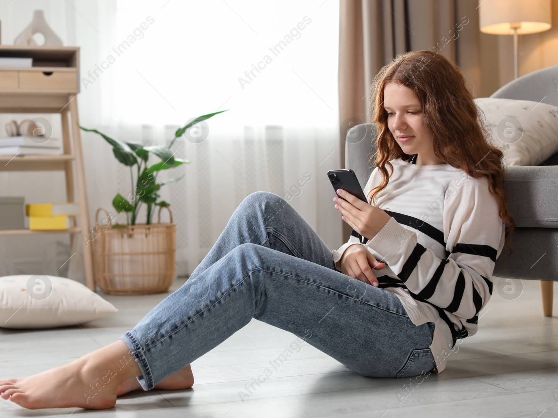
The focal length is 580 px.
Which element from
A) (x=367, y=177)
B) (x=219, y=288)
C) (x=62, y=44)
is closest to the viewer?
(x=219, y=288)

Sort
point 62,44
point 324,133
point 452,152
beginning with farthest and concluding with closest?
point 324,133, point 62,44, point 452,152

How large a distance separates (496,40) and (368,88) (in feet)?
2.72

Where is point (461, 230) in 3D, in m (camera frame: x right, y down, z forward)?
(0.30, 0.03, 0.93)

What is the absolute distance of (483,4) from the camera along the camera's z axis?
246cm

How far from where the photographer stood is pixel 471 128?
100 cm

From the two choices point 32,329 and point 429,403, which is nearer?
point 429,403

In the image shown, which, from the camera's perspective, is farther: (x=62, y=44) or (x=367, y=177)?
(x=62, y=44)

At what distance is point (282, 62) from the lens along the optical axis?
8.37ft

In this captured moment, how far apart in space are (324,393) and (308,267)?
0.75 ft

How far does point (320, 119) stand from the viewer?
2630mm

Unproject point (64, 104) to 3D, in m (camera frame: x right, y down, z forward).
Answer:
(-0.83, -0.41, 2.22)

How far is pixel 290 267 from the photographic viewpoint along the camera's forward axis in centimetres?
86

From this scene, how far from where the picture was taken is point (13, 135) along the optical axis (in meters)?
2.08

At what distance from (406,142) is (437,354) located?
0.36 metres

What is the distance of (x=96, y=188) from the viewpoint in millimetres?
2376

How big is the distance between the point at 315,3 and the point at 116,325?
1.73m

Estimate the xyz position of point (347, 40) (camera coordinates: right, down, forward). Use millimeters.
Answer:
(308, -756, 2588)

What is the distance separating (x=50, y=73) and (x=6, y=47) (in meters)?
0.16

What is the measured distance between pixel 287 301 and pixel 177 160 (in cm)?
132

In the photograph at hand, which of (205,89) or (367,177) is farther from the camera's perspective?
(205,89)

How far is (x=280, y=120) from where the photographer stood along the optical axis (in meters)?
2.59

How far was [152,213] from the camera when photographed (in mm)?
2326
